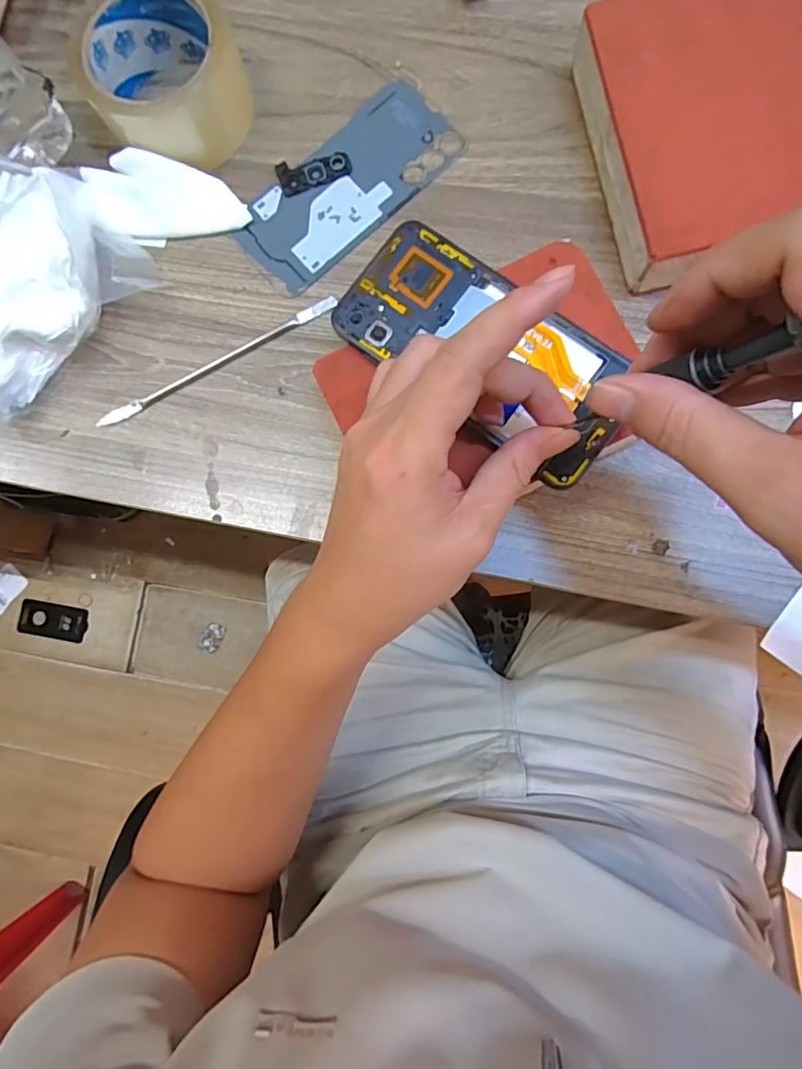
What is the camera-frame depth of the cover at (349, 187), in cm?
34.5
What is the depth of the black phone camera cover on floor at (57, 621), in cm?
111.5
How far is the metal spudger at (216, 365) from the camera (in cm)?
33.9
